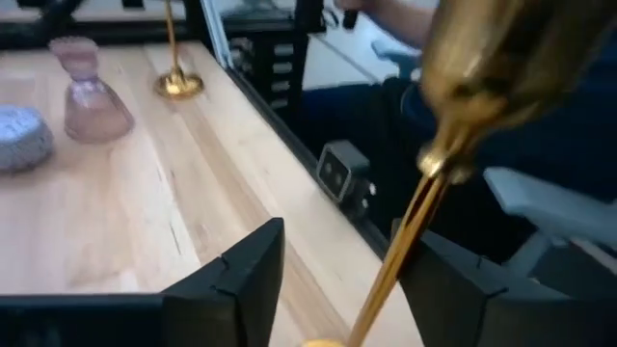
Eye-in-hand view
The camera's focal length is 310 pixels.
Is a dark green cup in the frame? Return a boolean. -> False
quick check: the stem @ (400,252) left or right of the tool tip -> right
